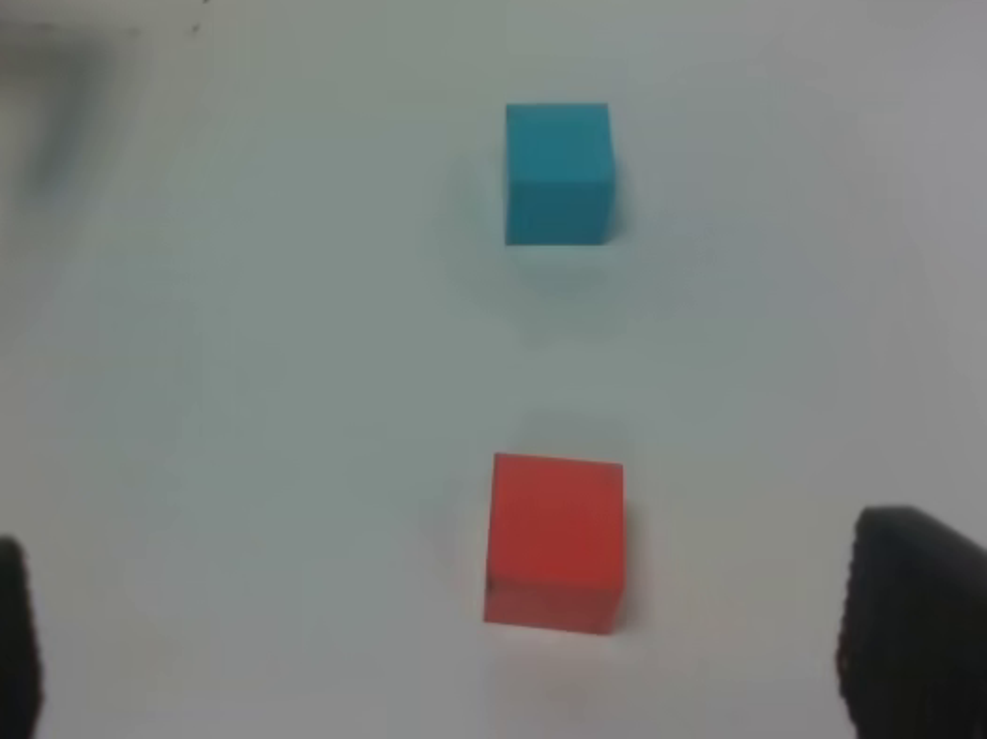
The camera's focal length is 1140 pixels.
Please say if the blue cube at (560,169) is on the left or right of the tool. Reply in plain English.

Right, I think.

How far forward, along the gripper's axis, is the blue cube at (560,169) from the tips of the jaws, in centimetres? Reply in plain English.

Roughly 30.9 cm.

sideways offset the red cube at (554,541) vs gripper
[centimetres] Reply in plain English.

Roughly 5.0 cm right.

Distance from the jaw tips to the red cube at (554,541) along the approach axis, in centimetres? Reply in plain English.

The red cube at (554,541): 17.8 cm.

